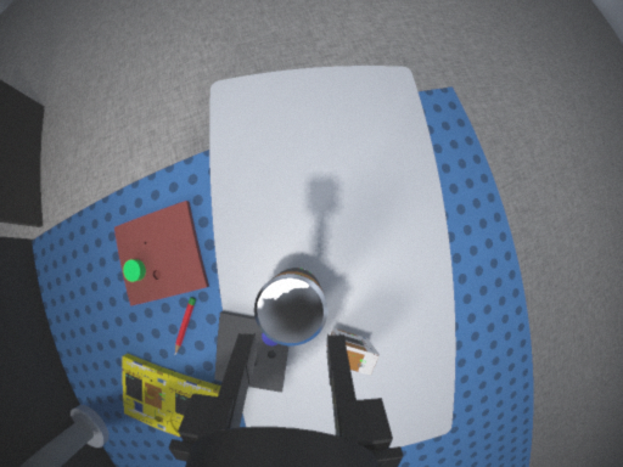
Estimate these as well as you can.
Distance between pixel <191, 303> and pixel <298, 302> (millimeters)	191
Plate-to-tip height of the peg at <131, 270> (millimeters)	16
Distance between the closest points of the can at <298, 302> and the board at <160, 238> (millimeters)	85
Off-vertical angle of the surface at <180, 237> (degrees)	90
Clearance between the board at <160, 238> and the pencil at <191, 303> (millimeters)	7
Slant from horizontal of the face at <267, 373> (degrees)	0
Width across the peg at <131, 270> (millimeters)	31
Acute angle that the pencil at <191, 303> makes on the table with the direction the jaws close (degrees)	68
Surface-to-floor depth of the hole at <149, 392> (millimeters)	5
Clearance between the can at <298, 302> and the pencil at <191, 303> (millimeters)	105
